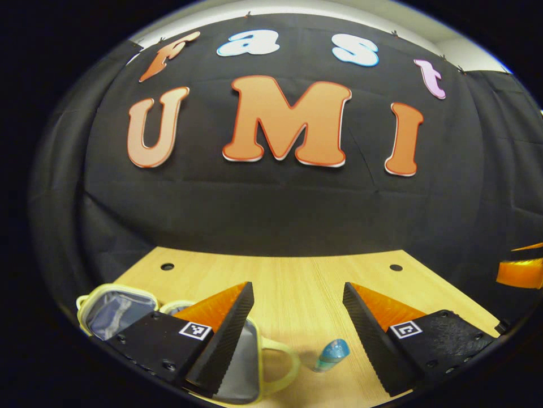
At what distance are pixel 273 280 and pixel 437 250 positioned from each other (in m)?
0.89

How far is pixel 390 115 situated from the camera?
0.47 meters

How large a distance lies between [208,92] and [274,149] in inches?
13.36

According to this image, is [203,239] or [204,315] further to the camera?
[203,239]

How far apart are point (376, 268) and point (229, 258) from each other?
0.56 m

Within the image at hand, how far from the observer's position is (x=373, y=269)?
544 mm

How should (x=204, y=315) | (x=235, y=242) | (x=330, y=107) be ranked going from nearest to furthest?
(x=204, y=315), (x=330, y=107), (x=235, y=242)

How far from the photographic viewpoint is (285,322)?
13.75 inches

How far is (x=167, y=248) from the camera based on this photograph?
0.68 m

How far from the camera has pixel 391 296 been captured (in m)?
0.38

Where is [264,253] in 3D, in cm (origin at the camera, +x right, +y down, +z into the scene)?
(-2.8, 20.7, 65.4)

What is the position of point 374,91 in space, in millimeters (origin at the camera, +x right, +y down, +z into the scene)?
(340, -459, 444)

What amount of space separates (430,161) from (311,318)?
787 millimetres

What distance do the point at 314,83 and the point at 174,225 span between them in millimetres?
747

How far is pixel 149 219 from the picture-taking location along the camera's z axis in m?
0.62

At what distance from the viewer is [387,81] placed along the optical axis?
1.383 ft

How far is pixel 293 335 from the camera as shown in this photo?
0.30m

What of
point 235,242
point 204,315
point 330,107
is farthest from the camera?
point 235,242

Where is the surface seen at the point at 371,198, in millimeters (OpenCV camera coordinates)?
(356, -24, 579)

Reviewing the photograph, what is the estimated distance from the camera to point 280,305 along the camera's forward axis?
1.358 feet

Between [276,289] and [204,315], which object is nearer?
[204,315]

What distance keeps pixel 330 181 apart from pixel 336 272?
355 mm

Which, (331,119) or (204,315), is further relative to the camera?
(331,119)
